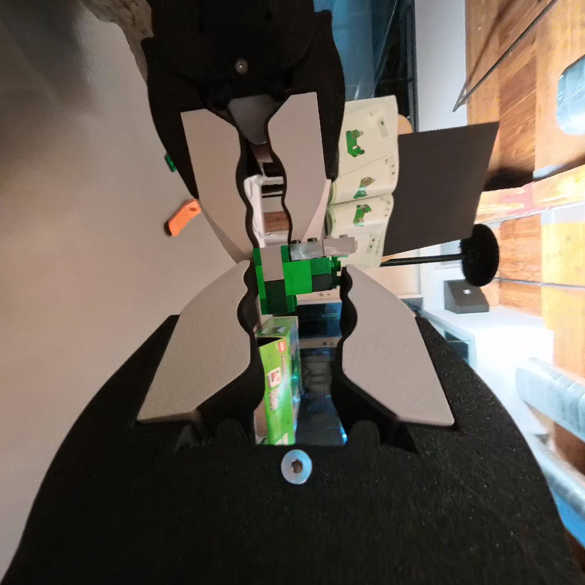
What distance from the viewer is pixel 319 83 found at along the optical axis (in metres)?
0.123

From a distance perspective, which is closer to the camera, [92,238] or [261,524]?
[261,524]

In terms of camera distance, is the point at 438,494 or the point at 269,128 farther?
the point at 269,128

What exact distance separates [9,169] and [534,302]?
428.5 centimetres

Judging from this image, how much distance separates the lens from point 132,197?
0.220 metres

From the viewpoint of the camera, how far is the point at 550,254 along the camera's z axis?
2505mm

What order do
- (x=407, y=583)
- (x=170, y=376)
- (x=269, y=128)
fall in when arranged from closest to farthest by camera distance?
(x=407, y=583)
(x=170, y=376)
(x=269, y=128)

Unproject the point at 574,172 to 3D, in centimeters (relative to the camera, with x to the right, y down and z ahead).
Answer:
(217.2, -93.0, 193.0)

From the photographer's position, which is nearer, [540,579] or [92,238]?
[540,579]

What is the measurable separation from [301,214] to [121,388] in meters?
0.107

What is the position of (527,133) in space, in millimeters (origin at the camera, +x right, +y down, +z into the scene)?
(2793, -1904, 2980)

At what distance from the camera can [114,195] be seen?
20.1 centimetres

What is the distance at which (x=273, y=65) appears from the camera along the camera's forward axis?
119mm

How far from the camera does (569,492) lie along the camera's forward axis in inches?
82.19

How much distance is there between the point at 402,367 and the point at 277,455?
0.136 ft

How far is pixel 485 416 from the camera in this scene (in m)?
0.062

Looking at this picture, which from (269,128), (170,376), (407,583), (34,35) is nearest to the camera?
(407,583)

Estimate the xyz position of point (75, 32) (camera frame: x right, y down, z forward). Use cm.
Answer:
(-14.5, -17.5, 17.4)

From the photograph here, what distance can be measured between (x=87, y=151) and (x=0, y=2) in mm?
69

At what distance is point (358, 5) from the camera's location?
376.5cm

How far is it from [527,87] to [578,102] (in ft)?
6.587

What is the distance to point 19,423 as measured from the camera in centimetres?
13.4

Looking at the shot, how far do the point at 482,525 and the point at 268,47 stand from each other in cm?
17.2
